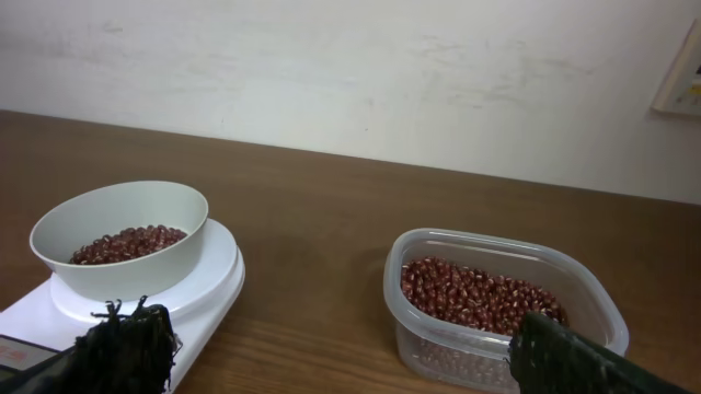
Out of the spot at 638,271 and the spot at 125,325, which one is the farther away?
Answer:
It's the spot at 638,271.
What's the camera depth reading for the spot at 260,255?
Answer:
About 38.2 centimetres from the camera.
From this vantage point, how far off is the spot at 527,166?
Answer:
It's 59.6 centimetres away.
